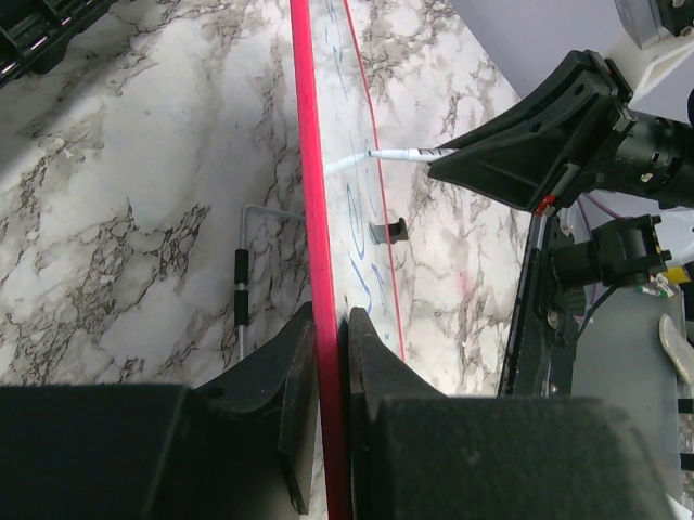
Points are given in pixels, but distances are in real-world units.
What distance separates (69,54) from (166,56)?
0.069 meters

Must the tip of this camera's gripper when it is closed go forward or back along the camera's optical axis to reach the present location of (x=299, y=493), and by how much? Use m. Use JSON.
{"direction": "back", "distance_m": 0.055}

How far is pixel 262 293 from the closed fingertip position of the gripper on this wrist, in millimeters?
199

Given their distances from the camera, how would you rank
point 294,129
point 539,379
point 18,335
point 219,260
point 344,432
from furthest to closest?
point 539,379
point 294,129
point 219,260
point 18,335
point 344,432

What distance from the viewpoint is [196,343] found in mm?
296

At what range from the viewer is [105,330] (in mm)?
263

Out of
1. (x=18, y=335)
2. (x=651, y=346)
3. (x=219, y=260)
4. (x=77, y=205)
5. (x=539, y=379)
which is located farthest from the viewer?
(x=651, y=346)

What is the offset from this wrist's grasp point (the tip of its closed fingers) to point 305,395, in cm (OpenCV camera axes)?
(-0.4, 1.2, -4.9)

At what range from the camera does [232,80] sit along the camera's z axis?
0.369m

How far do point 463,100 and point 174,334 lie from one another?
1.697 feet

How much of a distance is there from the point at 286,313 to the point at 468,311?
0.244 m

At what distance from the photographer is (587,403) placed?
0.034 m

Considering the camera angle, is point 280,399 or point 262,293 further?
point 262,293

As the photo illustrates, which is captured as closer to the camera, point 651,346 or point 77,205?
point 77,205

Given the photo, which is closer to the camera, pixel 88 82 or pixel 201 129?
pixel 88 82

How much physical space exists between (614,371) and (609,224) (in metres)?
0.279

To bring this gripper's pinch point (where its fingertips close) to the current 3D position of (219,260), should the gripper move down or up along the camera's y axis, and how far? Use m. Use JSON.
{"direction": "up", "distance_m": 0.022}

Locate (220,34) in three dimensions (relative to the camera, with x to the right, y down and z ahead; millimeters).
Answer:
(-115, -205, 373)

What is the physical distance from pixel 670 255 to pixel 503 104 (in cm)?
33.8

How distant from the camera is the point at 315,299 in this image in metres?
0.122

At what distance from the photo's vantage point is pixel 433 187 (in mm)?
512

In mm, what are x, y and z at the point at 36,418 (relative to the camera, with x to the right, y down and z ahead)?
(-25, 12, 33)

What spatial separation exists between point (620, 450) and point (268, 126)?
1.274 feet

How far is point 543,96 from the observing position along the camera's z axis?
294 millimetres

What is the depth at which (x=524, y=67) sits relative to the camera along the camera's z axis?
0.724 metres

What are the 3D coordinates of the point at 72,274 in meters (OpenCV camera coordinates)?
(-0.171, 0.006, 0.259)

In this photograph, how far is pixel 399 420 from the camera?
3.3cm
